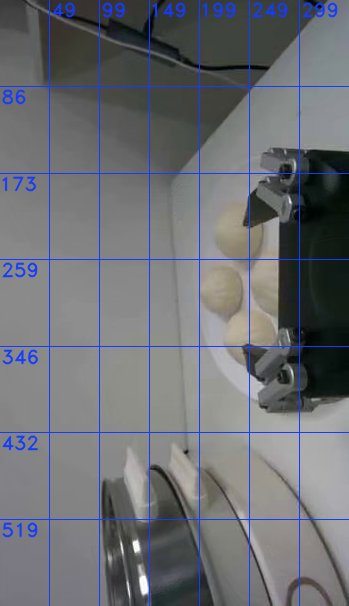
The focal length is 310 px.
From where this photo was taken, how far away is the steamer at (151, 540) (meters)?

0.313

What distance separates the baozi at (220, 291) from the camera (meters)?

0.466

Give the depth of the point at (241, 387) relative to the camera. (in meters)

0.437

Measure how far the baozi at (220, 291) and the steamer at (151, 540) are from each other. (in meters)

0.310

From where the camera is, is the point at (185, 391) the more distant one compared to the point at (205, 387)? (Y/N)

Y

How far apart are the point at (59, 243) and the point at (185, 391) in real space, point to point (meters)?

0.425

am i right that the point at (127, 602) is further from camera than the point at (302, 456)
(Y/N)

Y

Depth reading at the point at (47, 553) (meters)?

0.634

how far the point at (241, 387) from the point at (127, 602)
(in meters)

0.361

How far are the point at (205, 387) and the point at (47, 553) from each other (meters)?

0.468

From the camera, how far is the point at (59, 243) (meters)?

0.645

